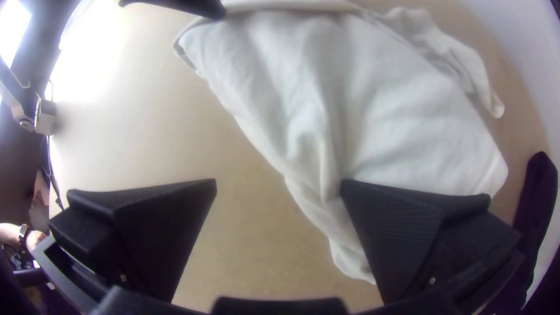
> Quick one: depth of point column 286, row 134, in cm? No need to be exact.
About 10 centimeters
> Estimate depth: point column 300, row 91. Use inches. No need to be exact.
About 4 inches
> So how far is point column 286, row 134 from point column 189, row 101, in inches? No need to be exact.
About 5 inches
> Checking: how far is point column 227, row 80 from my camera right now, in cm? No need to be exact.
About 11 centimeters
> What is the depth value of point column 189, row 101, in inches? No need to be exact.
About 7 inches
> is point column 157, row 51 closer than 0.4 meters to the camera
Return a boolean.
True
